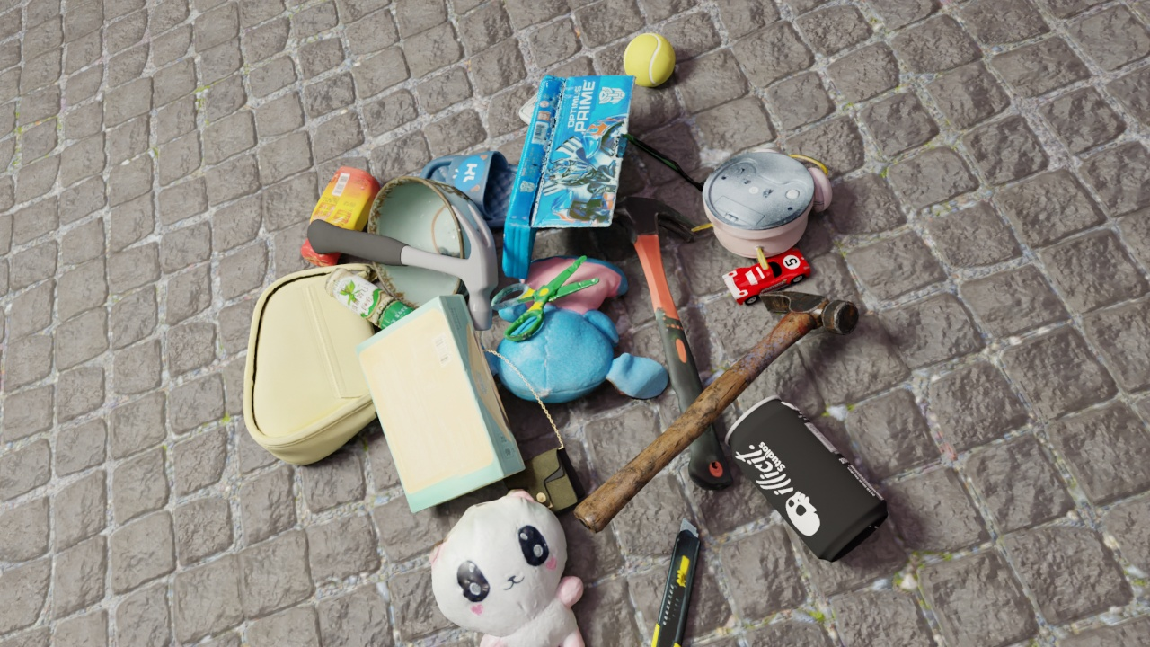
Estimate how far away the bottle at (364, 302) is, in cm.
95.4
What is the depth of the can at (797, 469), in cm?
77.4
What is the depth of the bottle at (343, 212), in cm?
107.5
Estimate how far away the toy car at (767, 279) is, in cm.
90.0
